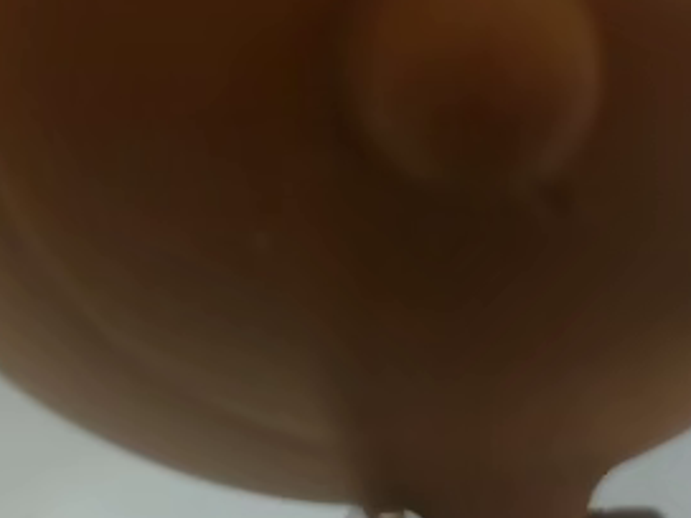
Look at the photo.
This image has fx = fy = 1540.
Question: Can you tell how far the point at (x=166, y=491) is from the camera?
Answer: 45.8 centimetres

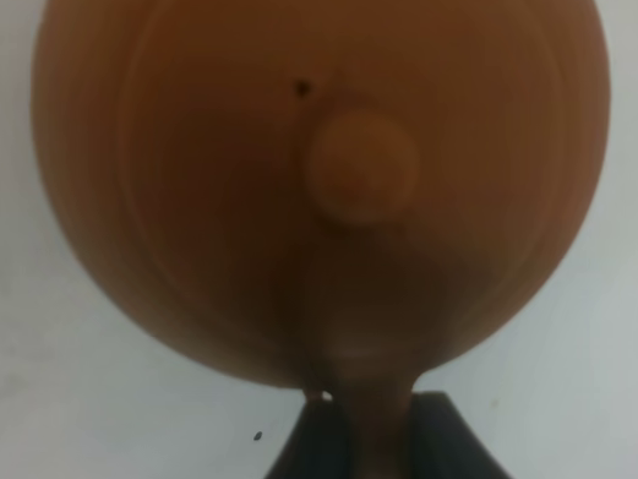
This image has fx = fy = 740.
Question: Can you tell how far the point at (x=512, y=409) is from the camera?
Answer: 40.7 centimetres

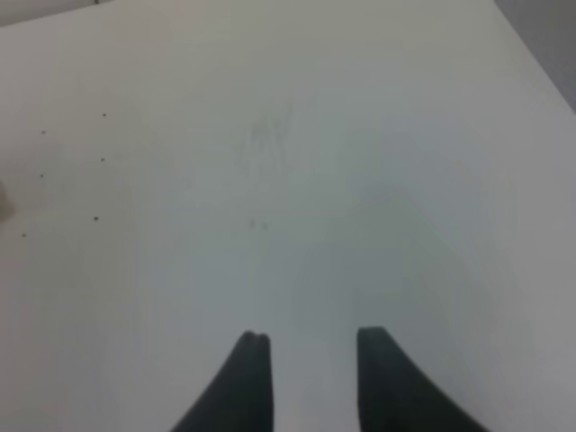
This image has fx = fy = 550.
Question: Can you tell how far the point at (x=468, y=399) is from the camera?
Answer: 35.3 centimetres

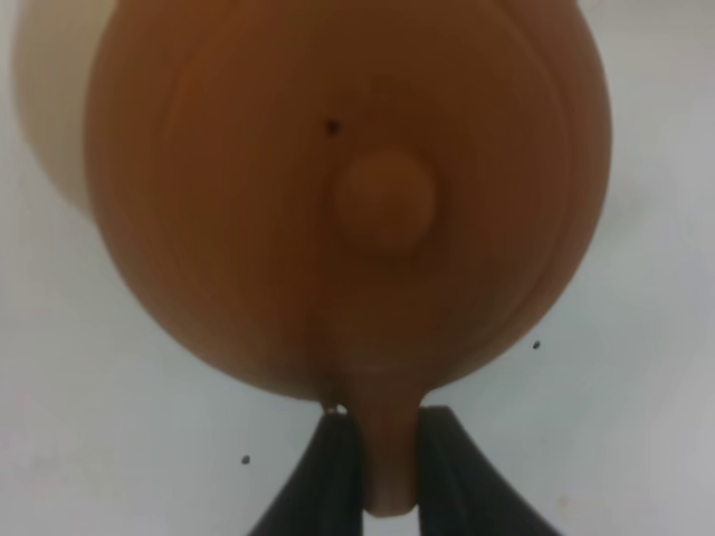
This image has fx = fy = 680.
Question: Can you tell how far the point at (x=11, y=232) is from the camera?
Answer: 23.2 centimetres

